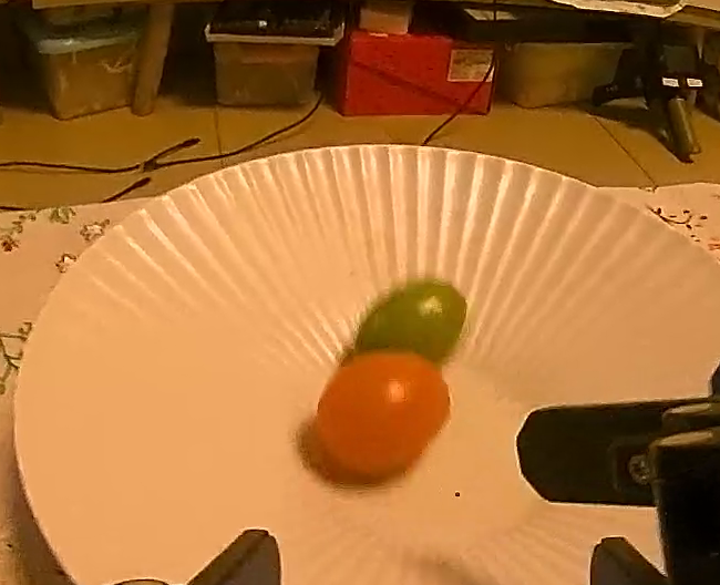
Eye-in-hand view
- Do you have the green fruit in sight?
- yes
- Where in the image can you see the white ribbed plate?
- <195, 315>
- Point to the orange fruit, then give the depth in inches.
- <380, 428>, 8.1 inches
